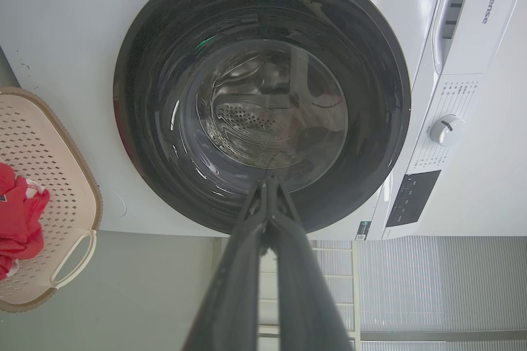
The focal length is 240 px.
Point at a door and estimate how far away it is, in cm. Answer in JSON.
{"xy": [156, 161], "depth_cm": 46.0}
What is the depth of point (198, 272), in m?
1.448
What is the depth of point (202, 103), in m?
0.476
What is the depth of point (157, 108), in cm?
41.4
